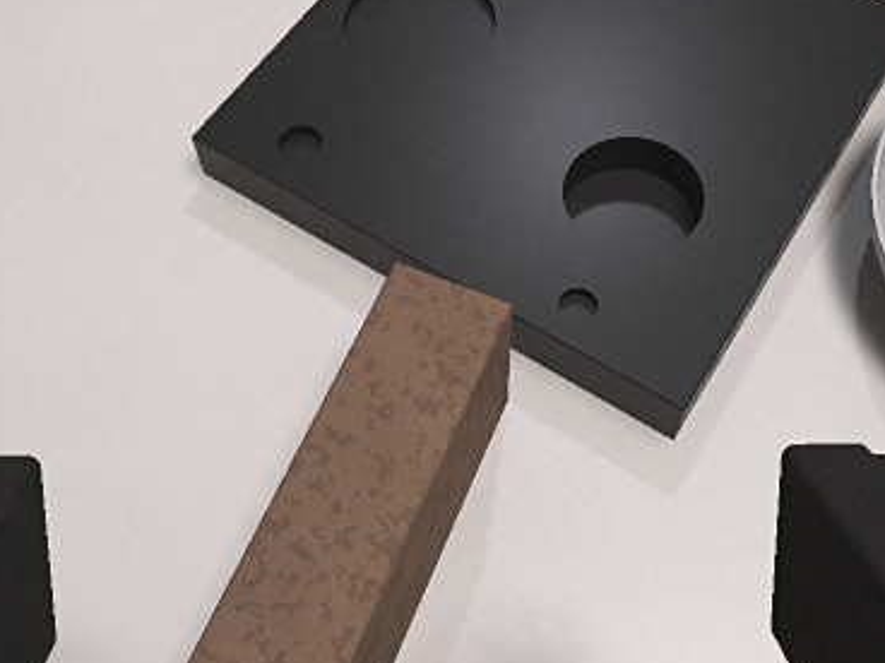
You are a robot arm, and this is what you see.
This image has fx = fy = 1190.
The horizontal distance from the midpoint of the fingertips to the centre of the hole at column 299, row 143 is 0.158 metres.
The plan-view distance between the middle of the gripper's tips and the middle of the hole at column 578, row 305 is 0.107 metres.
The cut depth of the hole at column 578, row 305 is 0.004 metres.
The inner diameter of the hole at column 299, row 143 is 0.013 metres.
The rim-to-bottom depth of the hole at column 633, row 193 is 0.016 metres.
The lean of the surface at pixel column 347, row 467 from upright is 90°.
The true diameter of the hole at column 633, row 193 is 0.038 metres.
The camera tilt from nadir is 27°.
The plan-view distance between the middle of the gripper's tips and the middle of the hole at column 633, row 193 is 0.144 metres.
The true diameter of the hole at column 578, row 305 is 0.010 metres.
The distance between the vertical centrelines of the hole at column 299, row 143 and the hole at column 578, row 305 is 0.091 metres.
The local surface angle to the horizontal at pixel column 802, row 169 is 0°.
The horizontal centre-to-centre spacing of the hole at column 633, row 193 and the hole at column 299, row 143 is 0.093 metres.
